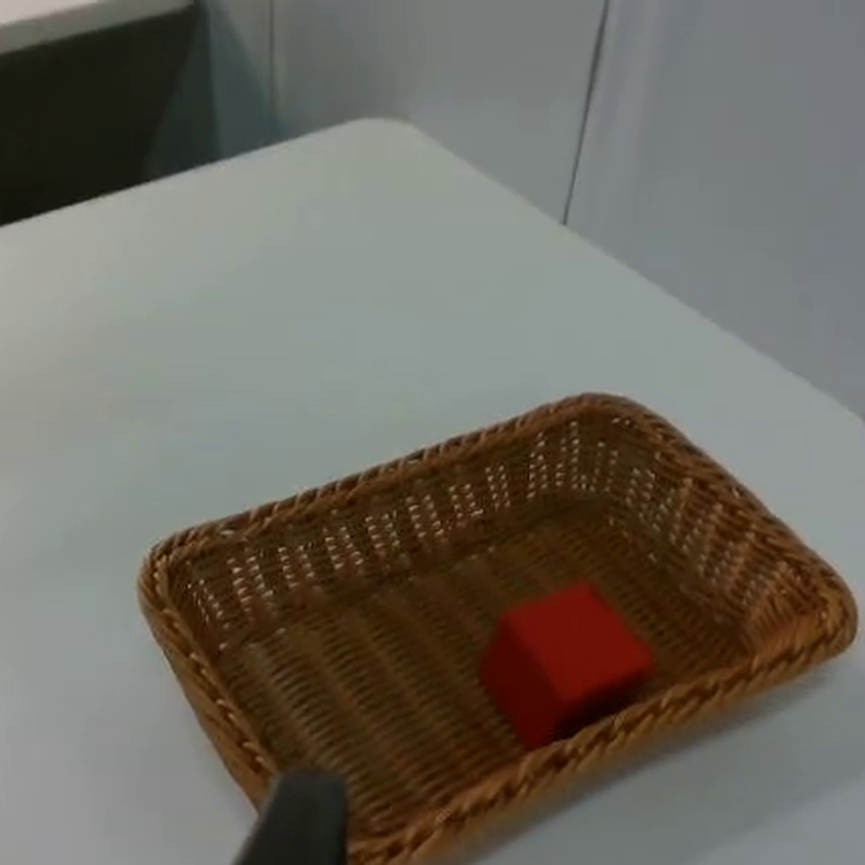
Distance (the basket at (320, 621), the red block at (562, 661)) - 131 mm
width (the red block) - 68 mm
estimated depth of the red block - 526 mm
camera-to-basket distance - 606 mm
